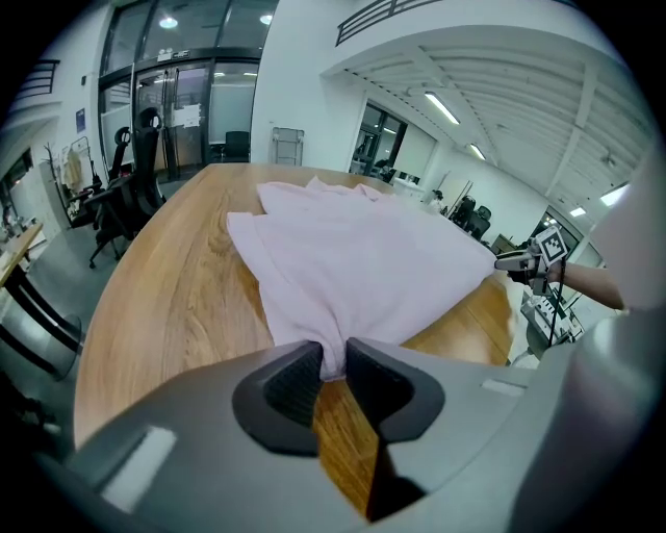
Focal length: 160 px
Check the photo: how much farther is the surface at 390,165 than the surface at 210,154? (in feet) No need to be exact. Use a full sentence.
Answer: Along the viewing axis, the surface at 390,165 lies beyond the surface at 210,154 by 7 feet.
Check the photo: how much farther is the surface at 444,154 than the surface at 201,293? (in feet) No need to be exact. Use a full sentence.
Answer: Along the viewing axis, the surface at 444,154 lies beyond the surface at 201,293 by 15 feet.
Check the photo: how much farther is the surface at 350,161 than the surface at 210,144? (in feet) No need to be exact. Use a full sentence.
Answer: Along the viewing axis, the surface at 350,161 lies beyond the surface at 210,144 by 4 feet.
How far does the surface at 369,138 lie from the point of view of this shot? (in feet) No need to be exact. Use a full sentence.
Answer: Relative to the camera, the surface at 369,138 sits at a depth of 12 feet.
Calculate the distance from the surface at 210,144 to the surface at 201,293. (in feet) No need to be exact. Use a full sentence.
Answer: Measured in 3D, the distance from the surface at 210,144 to the surface at 201,293 is 14 feet.
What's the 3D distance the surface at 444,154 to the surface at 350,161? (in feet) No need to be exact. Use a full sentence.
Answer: Measured point to point, the surface at 444,154 and the surface at 350,161 are 14 feet apart.
